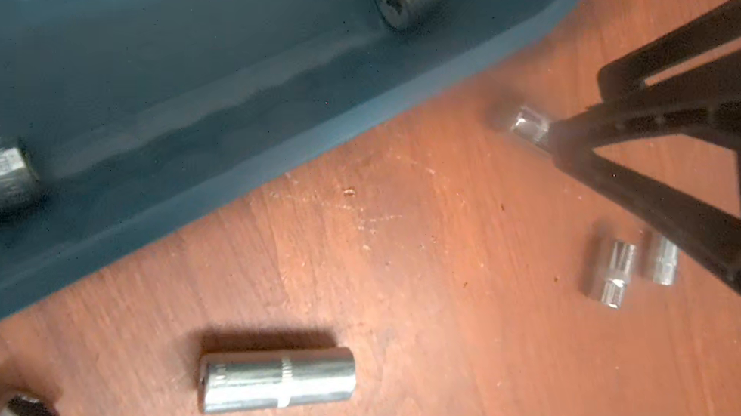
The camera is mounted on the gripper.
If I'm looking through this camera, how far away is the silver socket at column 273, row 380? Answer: Approx. 15.7 centimetres
